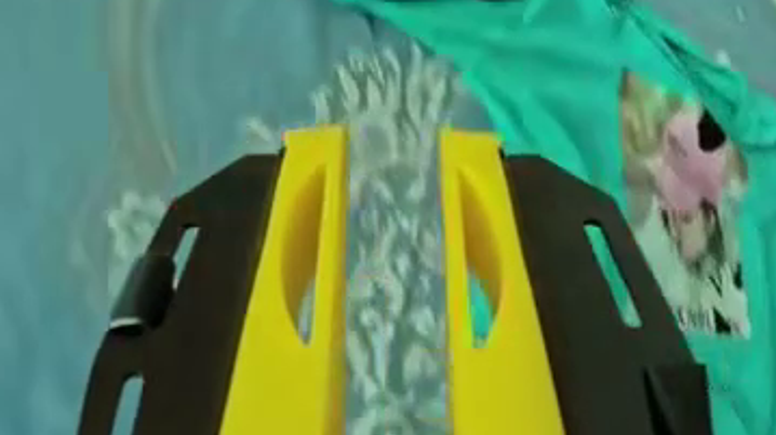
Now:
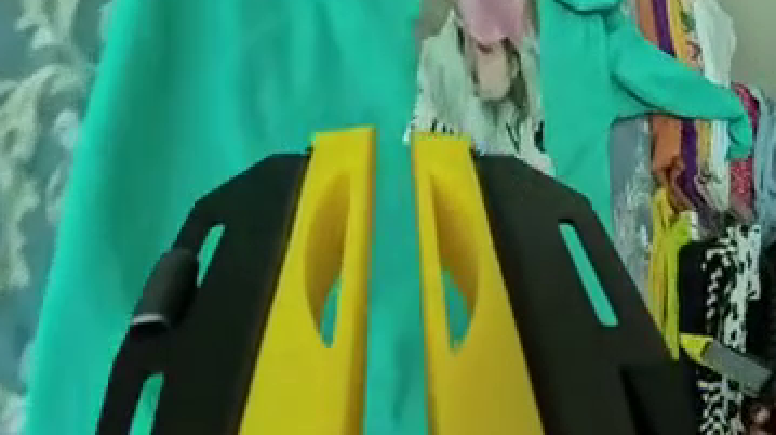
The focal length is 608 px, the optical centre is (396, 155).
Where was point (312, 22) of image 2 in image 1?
hidden
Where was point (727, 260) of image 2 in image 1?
out of view
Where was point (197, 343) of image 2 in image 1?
on the gripper
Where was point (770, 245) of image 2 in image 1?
out of view
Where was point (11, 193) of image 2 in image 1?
out of view
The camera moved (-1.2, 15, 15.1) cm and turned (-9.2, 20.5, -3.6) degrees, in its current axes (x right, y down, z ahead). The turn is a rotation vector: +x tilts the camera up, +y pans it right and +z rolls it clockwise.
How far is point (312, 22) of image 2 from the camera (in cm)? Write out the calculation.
In image 1: hidden, so can't triangulate
Depth ≈ 39.3 cm
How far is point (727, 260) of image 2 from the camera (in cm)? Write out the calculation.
In image 1: out of view, so can't triangulate
Depth ≈ 95.0 cm
